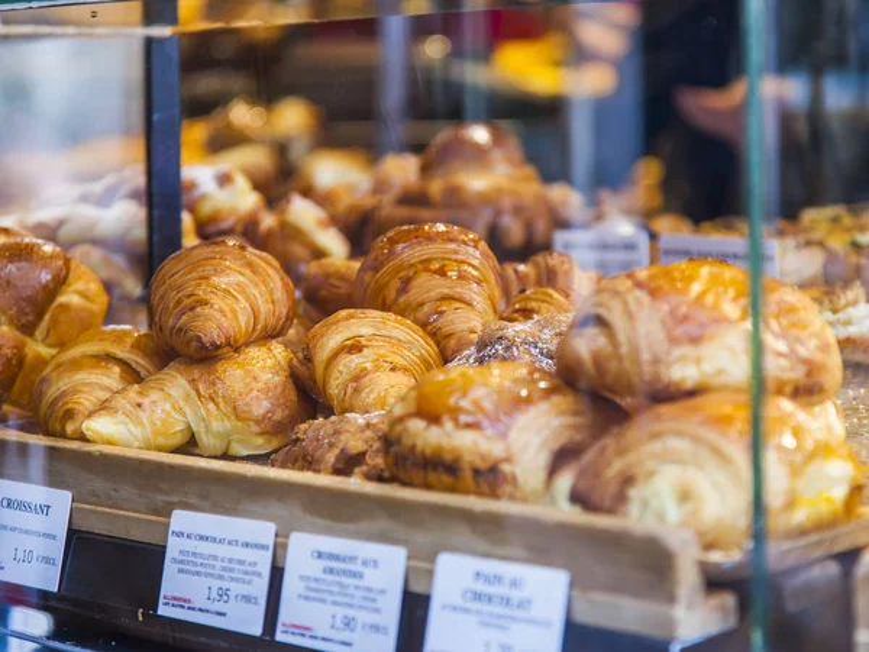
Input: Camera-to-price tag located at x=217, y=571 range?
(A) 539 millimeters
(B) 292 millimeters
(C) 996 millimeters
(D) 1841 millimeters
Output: (C)
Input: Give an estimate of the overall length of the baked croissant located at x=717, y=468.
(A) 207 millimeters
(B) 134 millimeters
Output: (B)
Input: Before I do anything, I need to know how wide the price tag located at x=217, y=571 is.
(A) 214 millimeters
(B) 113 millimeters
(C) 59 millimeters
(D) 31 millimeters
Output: (C)
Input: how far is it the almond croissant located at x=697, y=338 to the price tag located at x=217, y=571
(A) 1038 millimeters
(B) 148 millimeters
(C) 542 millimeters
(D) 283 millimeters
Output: (D)
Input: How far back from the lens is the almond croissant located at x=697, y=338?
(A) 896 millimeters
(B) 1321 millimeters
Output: (A)
